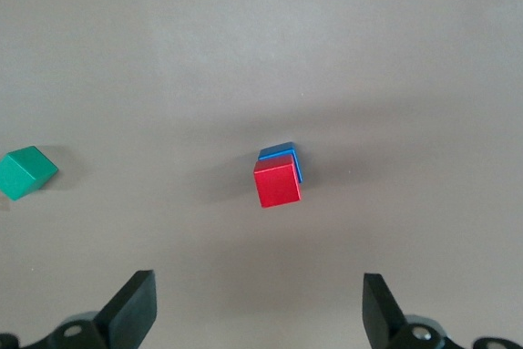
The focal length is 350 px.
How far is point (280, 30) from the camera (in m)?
0.476
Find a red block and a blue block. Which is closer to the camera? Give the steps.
Red block: at (276, 173), depth ≈ 42.5 cm
Blue block: at (282, 149), depth ≈ 47.8 cm
Compare the depths: 42.5 < 47.8
Closer: red block
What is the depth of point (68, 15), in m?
0.469
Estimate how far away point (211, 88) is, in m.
0.493
